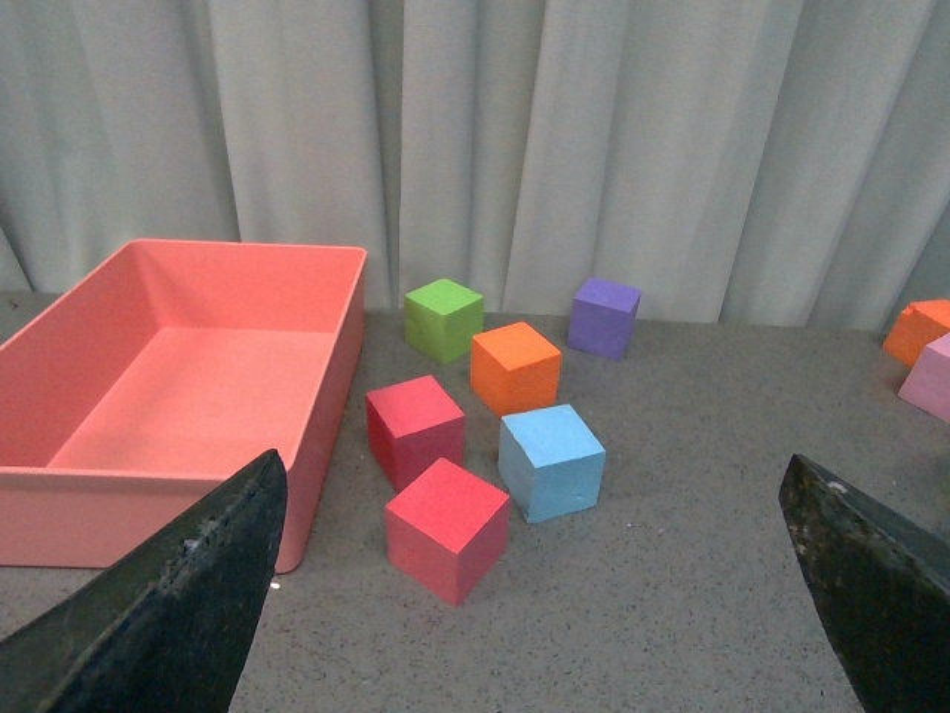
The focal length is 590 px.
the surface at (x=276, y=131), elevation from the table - 201 mm
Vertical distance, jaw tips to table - 274 mm
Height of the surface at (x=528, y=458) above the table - 56 mm
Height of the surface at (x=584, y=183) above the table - 165 mm
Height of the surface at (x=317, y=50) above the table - 279 mm
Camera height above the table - 345 mm
